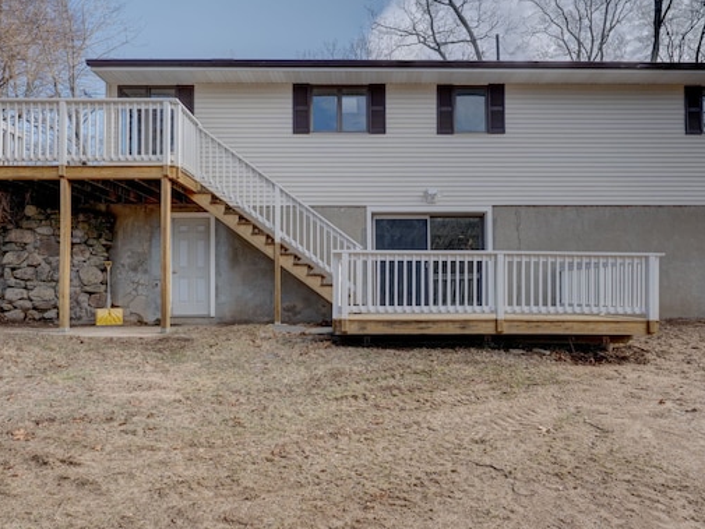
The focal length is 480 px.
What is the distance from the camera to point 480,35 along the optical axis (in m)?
18.4

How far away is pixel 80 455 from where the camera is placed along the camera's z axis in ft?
11.3

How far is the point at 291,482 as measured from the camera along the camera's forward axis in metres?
3.04

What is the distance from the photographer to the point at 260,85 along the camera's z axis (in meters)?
9.66

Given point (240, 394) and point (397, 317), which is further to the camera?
point (397, 317)

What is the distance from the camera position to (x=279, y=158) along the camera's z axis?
9.67 meters

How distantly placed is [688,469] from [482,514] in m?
1.63

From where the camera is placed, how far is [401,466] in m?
3.24

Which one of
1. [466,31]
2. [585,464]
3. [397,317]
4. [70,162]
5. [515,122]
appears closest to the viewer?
[585,464]

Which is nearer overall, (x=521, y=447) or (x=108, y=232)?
(x=521, y=447)

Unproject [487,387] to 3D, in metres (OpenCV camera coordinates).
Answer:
(1.46, 1.32, 5.11)

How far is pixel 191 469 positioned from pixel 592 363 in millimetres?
5286

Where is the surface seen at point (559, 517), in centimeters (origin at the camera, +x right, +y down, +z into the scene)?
(114, 139, 262)

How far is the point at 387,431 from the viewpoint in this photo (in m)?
3.90

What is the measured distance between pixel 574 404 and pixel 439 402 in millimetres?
1303

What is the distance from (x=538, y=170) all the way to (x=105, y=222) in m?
8.77

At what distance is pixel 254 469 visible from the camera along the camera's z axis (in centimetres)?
321

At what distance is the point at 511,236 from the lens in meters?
9.56

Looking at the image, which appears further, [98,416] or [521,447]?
[98,416]

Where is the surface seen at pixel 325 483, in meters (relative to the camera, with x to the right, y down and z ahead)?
(-0.16, 1.37, 3.02)

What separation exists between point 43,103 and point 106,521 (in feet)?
25.4

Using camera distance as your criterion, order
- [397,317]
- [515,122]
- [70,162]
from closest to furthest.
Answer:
1. [397,317]
2. [70,162]
3. [515,122]

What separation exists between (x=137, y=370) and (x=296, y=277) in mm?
3341
